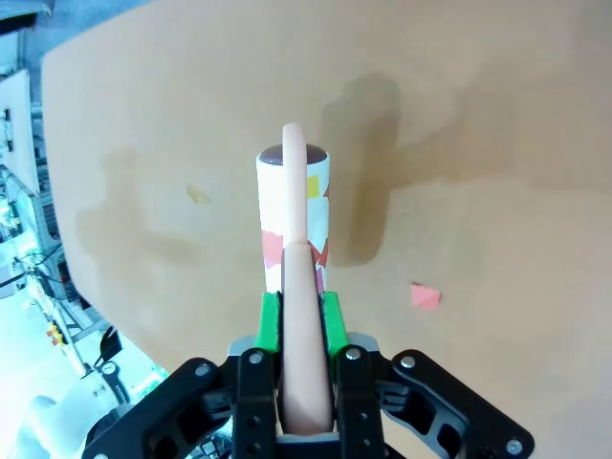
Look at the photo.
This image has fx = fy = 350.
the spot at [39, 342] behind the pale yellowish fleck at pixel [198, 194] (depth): 205.9 centimeters
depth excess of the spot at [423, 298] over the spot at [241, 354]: 14.0 centimeters
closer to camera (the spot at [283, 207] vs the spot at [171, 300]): The spot at [283, 207]
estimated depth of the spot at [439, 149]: 20.6 centimeters
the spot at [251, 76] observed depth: 26.9 centimeters
